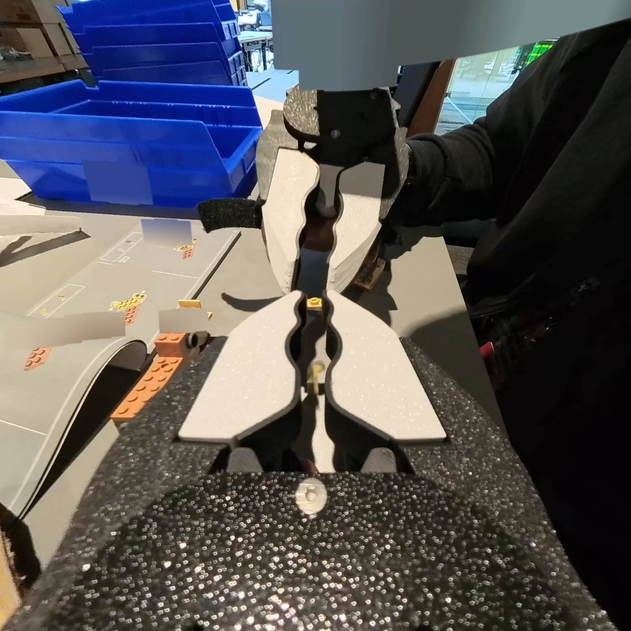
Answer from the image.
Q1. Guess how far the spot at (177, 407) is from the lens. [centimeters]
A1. ~6.9 cm

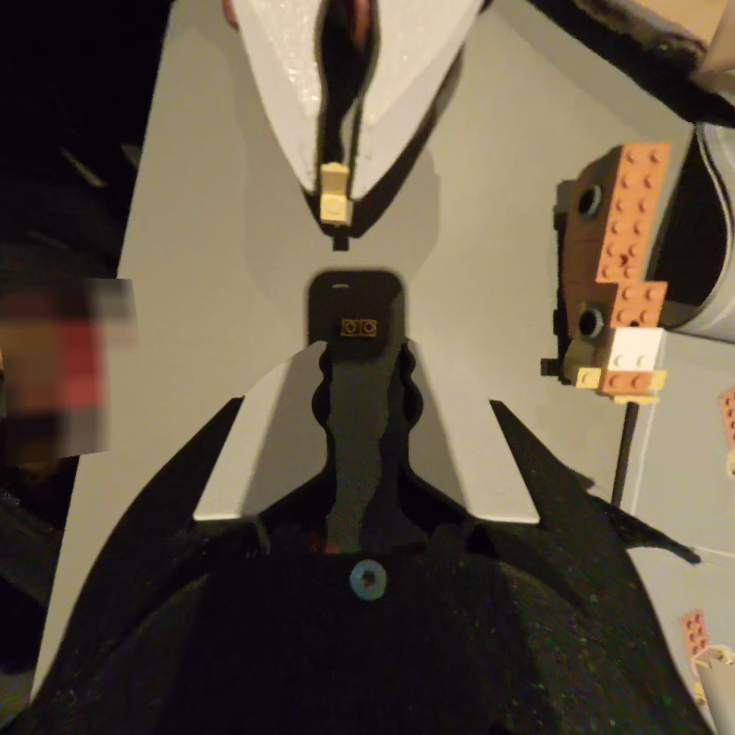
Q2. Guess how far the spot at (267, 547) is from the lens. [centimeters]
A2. ~6.5 cm

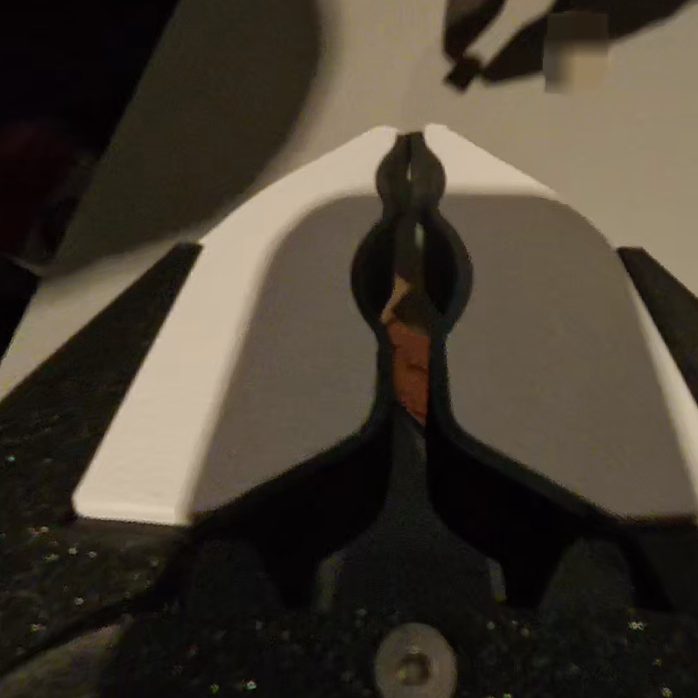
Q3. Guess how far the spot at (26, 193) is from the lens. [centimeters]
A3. ~27.3 cm

